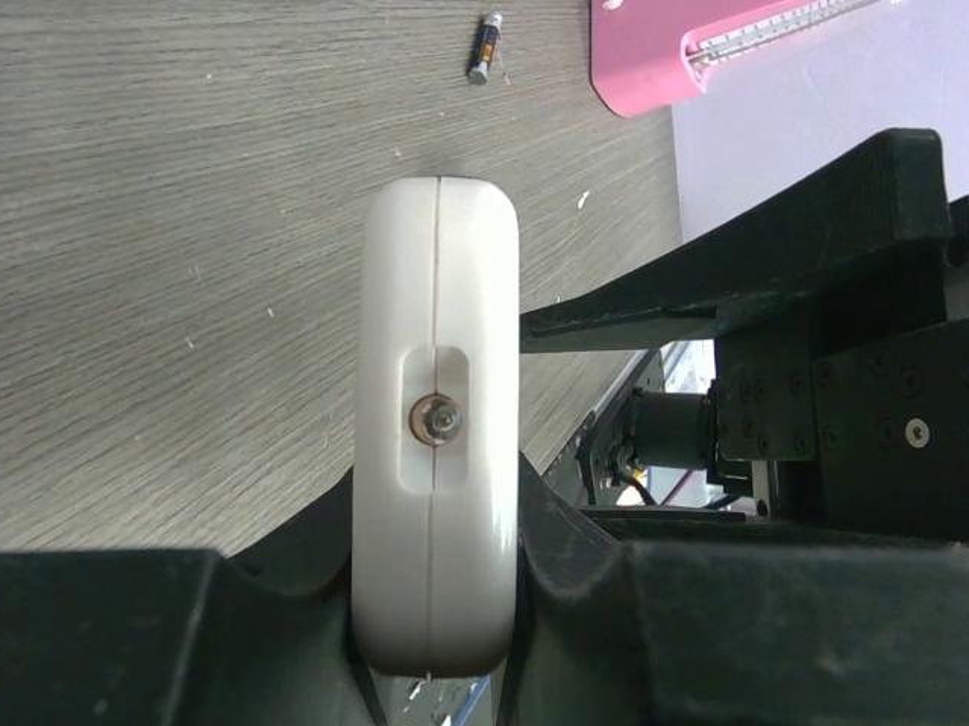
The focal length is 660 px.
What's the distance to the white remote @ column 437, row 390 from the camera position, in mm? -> It's about 73 mm away.
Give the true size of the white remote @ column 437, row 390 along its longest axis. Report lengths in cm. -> Approximately 5.7 cm.
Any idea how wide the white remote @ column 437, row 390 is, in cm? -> Best guess: 1.8 cm.
